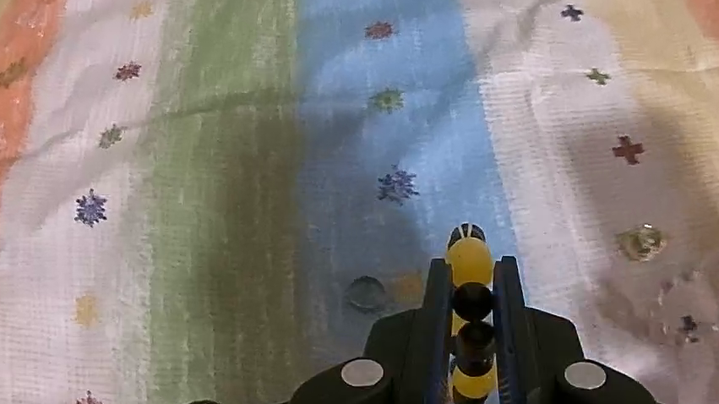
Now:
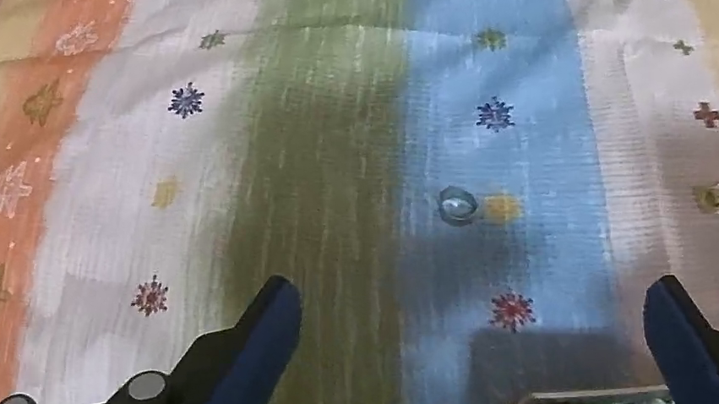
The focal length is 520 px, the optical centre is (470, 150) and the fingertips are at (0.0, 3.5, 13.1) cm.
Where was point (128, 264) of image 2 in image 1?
[65, 384]
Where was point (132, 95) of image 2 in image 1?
[41, 206]
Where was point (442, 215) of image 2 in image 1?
[351, 304]
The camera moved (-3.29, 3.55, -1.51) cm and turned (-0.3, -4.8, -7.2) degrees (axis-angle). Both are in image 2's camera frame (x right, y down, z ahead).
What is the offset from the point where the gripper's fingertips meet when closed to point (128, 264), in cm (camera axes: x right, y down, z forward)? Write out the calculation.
Match in image 1: (65, 384)
Lens distortion: too large to triangulate
Depth by eye ≈ 22.7 cm
Right of the camera ≈ -18.1 cm
Down from the camera ≈ 6.1 cm
From the fingertips = (right, down, depth) - fingertips = (-18.1, 6.1, 22.7) - (0.0, 3.5, 13.1) = (-18.1, 2.6, 9.6) cm
Between the fingers? no
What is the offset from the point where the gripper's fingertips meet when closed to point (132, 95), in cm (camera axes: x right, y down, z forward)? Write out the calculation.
Match in image 1: (41, 206)
Lens distortion: too large to triangulate
Depth by eye ≈ 27.7 cm
Right of the camera ≈ -21.4 cm
Down from the camera ≈ -3.5 cm
From the fingertips = (right, down, depth) - fingertips = (-21.4, -3.5, 27.7) - (0.0, 3.5, 13.1) = (-21.4, -7.0, 14.6) cm
Between the fingers? no
